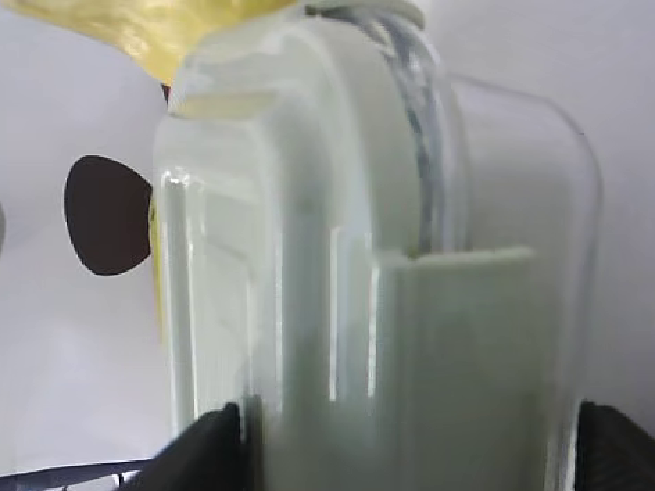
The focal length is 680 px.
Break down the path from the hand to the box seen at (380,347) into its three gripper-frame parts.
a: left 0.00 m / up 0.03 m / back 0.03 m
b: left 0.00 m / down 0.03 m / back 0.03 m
a
